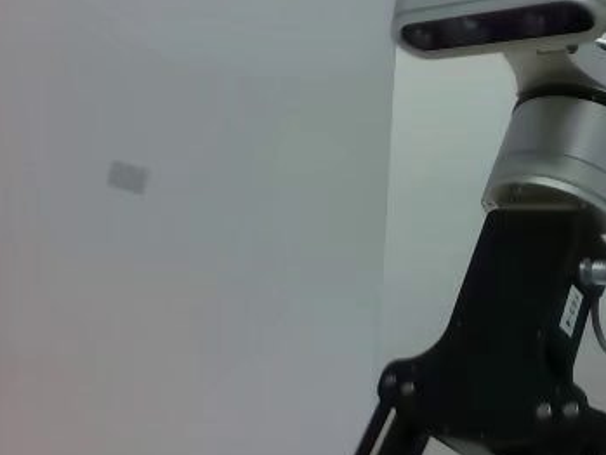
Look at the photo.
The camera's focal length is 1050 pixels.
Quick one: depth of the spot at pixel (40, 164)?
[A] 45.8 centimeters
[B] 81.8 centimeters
B
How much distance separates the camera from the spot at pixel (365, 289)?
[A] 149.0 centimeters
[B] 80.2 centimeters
B
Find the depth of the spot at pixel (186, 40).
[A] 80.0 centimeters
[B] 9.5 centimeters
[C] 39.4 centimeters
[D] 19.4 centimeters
A
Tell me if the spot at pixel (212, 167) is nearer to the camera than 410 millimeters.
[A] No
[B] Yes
A
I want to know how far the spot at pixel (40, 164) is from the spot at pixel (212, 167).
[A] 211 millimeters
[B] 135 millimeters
B
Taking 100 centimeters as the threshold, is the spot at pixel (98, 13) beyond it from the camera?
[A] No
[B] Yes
A
